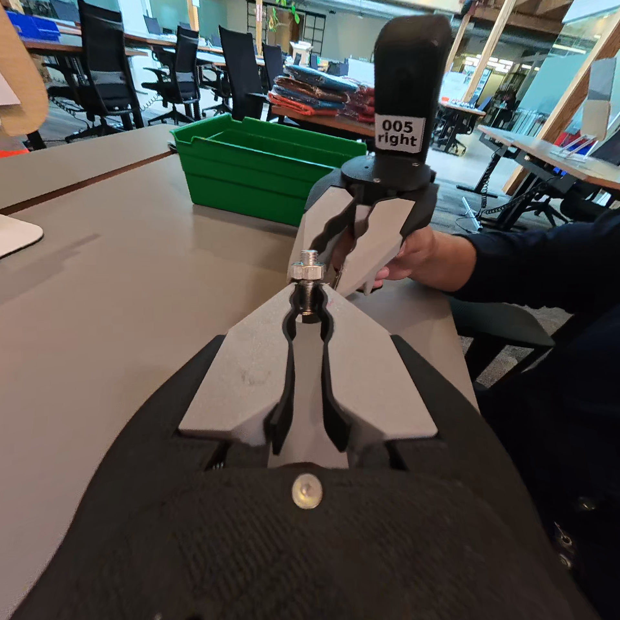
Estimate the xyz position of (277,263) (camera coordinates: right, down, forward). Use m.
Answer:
(-0.043, -0.064, 0.352)

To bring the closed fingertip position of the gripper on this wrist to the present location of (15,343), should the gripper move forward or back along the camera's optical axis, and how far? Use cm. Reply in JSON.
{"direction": "forward", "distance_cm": 5.9}

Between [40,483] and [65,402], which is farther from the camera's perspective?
[65,402]

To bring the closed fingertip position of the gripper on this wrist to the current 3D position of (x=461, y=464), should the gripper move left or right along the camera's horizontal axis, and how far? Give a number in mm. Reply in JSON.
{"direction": "right", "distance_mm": 34}

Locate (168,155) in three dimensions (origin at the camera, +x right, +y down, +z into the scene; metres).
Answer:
(-0.319, -0.347, 0.585)

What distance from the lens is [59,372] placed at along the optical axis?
0.201 m

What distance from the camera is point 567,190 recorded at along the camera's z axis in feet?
5.648

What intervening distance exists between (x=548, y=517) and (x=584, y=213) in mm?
2850

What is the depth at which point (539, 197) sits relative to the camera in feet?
9.009

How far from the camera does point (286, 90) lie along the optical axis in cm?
151.5

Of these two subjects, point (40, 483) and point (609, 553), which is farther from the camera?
point (609, 553)

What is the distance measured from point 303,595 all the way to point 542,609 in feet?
0.113

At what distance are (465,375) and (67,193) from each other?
0.594 metres

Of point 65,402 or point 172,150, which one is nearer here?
point 65,402

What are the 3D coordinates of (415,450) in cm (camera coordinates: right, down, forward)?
(2.4, 3.3, 6.0)

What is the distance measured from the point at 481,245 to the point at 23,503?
1.550ft

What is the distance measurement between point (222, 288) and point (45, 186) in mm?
360

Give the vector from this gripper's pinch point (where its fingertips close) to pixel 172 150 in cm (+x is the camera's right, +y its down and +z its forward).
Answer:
(-32.1, -35.9, 45.8)

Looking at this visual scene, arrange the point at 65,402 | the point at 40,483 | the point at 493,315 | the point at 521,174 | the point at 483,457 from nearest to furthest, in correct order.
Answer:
the point at 483,457 < the point at 40,483 < the point at 65,402 < the point at 493,315 < the point at 521,174

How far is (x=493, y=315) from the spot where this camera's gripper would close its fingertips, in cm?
43.3

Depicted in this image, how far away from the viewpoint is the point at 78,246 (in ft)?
1.020

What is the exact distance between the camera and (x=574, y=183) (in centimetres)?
172.5

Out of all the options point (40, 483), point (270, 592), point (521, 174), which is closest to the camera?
point (270, 592)

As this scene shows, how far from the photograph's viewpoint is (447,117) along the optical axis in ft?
16.339

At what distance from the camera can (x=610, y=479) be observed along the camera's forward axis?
20.8 centimetres

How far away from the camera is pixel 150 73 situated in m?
3.910

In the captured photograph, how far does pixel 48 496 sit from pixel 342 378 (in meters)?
0.195
